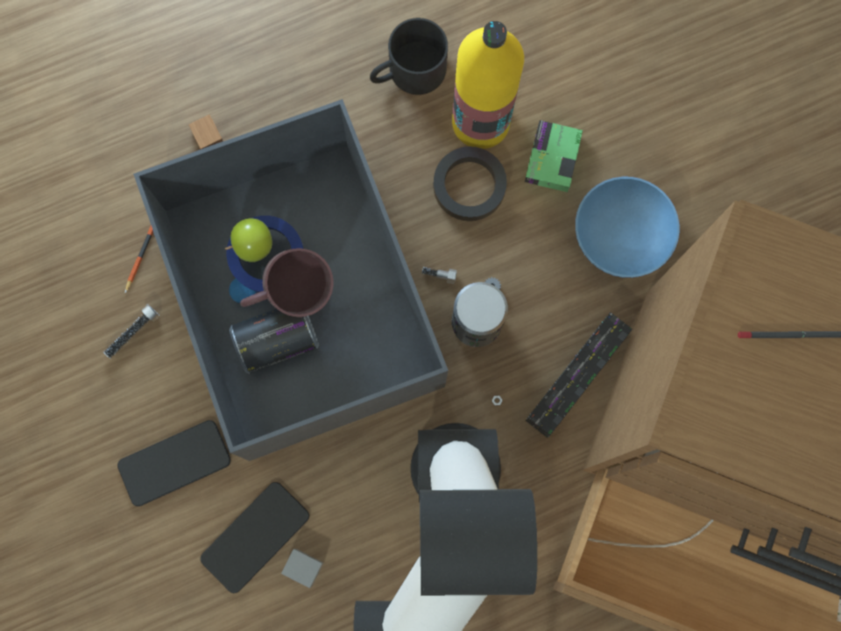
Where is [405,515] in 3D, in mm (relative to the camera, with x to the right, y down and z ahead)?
(-22, 284, 1602)

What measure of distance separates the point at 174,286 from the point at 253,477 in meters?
0.31

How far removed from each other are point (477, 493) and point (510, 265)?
672mm

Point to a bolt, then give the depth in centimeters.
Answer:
(441, 274), 165.4 centimeters

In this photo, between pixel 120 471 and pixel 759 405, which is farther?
pixel 120 471

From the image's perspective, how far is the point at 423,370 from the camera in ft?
5.38

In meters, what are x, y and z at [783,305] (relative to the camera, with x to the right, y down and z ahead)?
(0.381, -0.011, 1.185)

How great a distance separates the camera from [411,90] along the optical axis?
1709mm

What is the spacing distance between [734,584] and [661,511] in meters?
0.14

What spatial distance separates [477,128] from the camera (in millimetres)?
1623

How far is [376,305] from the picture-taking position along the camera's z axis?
165.7 cm

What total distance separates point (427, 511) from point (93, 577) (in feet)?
2.46

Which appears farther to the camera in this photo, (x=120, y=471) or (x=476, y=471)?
(x=120, y=471)

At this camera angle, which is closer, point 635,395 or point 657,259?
point 635,395

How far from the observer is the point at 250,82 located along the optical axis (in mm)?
1725

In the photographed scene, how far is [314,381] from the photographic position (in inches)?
64.39

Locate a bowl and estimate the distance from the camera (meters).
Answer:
(626, 227), 1.680 meters

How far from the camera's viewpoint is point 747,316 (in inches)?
46.54

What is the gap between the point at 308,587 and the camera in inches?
60.89
